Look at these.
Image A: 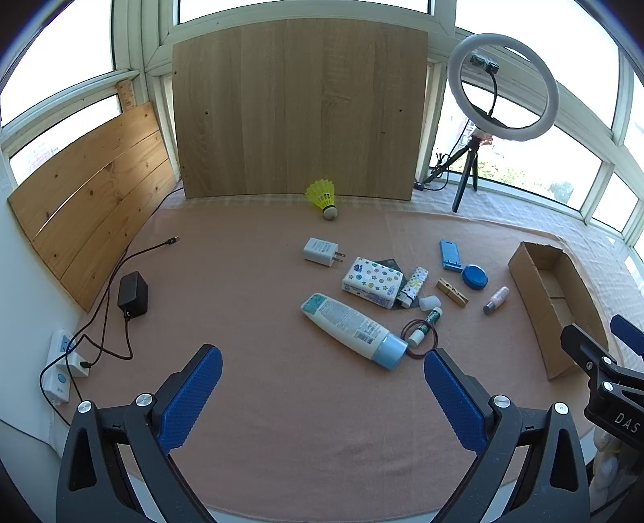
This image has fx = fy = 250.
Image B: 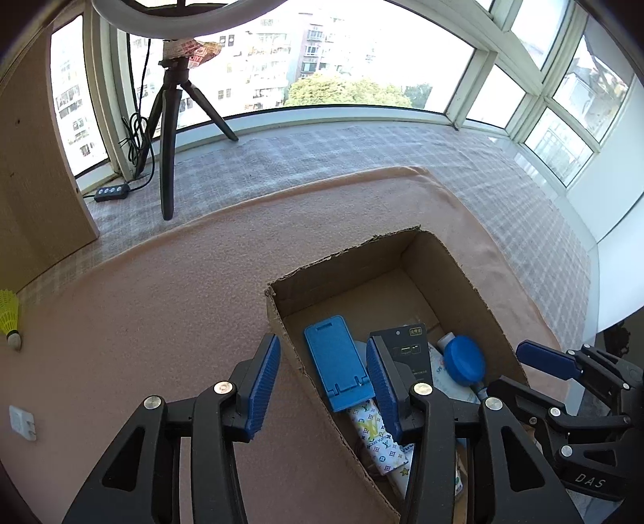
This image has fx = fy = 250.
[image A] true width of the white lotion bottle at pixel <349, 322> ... 4.7 cm.
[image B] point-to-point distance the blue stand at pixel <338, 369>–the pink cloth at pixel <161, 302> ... 18.9 cm.
